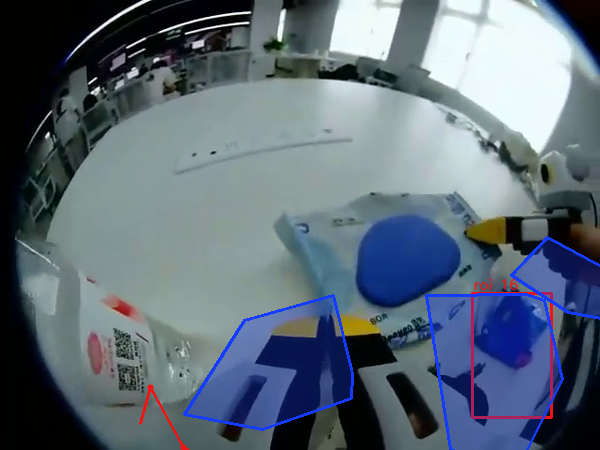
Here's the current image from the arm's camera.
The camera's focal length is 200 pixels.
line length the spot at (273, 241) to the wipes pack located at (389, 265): 103 mm
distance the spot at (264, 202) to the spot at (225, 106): 382 mm
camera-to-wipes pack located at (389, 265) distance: 139 mm
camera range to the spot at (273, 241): 178 mm
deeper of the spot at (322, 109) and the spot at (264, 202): the spot at (322, 109)
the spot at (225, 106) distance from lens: 387 mm
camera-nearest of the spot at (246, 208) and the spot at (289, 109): the spot at (246, 208)
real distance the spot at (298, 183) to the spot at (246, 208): 70 mm
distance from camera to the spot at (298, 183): 229 mm
